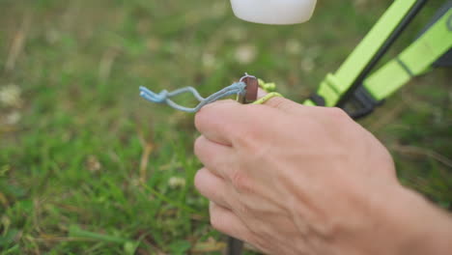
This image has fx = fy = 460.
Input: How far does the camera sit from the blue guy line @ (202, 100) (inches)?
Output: 13.4
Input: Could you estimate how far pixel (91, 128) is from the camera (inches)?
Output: 21.3
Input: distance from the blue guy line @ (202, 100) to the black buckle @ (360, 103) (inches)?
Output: 6.1
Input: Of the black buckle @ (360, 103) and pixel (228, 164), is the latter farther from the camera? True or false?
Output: false
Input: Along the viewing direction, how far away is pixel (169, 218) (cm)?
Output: 44.5
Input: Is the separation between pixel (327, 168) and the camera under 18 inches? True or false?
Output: true
